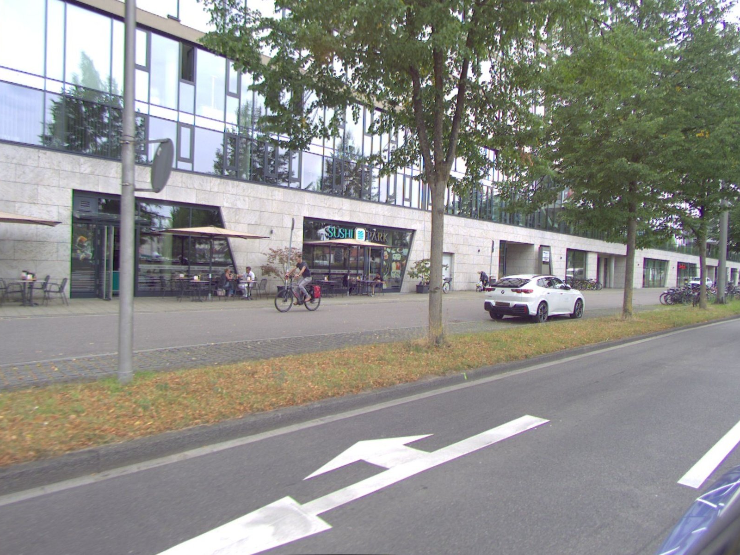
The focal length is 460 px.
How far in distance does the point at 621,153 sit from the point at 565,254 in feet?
91.5

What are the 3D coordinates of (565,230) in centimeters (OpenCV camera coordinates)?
(1722, -403, 4171)

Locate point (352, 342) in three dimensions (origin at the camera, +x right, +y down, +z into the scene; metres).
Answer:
(-0.35, 1.23, 9.00)

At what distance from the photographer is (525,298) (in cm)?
1494

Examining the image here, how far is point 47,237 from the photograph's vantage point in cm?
1490

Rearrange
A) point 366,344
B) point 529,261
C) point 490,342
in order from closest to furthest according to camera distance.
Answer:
1. point 366,344
2. point 490,342
3. point 529,261

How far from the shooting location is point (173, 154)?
485 centimetres

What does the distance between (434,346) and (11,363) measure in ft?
22.2

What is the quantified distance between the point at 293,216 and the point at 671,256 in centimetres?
5924

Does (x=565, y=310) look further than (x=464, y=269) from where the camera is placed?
No

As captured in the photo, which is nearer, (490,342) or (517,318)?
(490,342)

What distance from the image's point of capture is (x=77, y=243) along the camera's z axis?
619 inches

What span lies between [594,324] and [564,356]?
5254 millimetres

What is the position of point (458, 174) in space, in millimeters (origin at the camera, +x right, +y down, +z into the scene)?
(1841, -2089, 9768)

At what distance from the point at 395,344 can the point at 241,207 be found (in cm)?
1348

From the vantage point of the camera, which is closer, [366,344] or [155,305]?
[366,344]

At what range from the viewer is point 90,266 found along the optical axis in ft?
55.1

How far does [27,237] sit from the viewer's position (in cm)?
1451

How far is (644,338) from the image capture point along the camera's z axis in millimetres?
11727

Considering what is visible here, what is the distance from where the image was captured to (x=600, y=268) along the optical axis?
47.4m

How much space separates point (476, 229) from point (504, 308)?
690 inches

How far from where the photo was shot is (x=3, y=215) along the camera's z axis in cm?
1246

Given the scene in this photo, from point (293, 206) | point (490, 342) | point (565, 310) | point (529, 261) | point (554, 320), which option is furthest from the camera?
point (529, 261)
